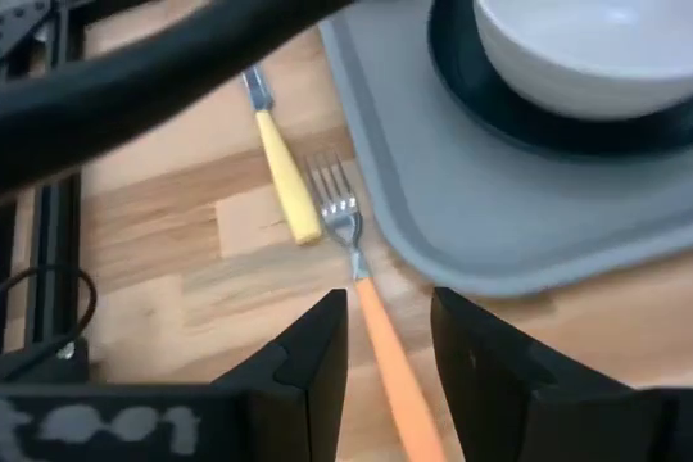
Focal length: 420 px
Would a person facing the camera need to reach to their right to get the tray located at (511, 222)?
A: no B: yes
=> A
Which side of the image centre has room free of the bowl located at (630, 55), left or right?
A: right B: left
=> B
